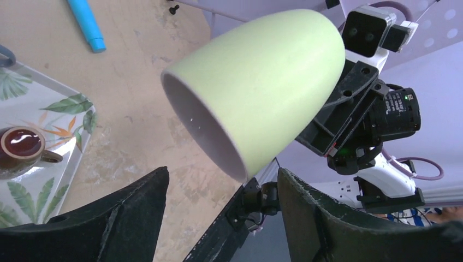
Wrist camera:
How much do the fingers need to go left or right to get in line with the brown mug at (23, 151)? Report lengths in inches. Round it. 10 inches left
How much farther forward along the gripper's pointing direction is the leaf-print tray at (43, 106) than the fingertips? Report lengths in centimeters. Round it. ~21 centimeters
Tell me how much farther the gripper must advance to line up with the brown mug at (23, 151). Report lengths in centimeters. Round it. ~9 centimeters
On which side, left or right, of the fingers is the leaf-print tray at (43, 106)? Left
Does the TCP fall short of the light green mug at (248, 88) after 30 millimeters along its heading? No
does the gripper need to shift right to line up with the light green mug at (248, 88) Yes
